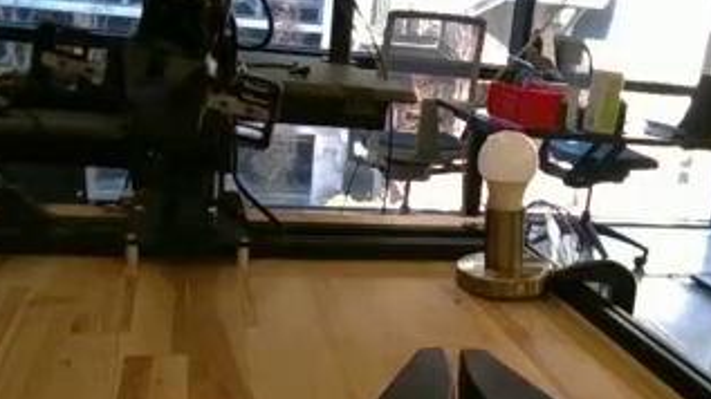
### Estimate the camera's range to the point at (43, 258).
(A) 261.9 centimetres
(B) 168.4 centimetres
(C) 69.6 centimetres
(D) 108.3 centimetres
C

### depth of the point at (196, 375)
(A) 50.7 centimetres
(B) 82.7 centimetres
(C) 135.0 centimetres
A

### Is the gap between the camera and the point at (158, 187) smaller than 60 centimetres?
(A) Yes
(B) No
B

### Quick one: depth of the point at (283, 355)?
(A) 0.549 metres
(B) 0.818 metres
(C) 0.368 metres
A

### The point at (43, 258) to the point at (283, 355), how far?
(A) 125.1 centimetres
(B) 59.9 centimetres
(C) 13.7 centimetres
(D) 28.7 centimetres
D

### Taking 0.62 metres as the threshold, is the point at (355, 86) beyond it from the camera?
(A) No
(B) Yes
B

